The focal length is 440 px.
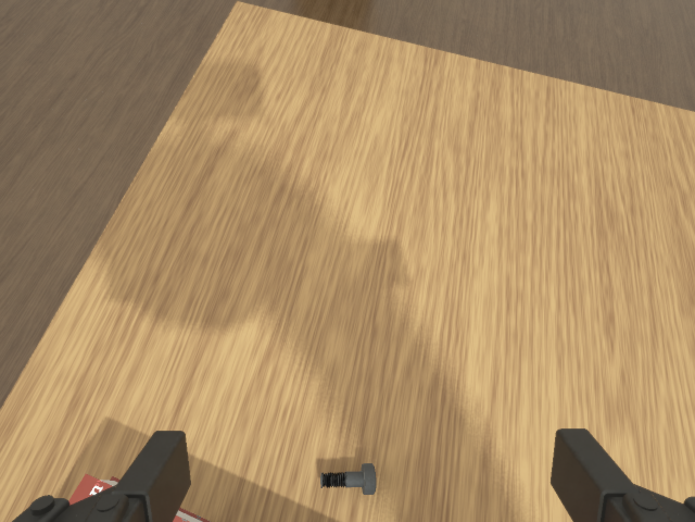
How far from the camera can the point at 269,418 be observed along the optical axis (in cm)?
25.4

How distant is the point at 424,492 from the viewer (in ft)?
0.803

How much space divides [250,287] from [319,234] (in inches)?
2.48

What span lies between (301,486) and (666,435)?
0.750 ft

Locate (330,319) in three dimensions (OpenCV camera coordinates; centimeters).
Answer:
(-1.1, 3.8, 28.6)

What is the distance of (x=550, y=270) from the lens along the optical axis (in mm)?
323

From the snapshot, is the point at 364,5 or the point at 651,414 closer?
the point at 651,414

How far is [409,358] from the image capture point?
0.919 feet

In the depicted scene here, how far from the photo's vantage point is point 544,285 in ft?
1.039

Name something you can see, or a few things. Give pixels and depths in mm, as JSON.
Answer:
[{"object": "bolt", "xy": [352, 479], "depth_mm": 233}]

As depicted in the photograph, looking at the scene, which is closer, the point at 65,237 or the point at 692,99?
the point at 65,237

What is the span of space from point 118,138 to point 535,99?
42.61 inches

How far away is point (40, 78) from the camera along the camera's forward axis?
3.978 ft

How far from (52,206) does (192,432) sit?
1.021m

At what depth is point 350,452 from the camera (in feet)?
0.820

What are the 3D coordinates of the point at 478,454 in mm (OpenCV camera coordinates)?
(77, 113, 257)

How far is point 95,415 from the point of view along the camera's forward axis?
0.801 ft
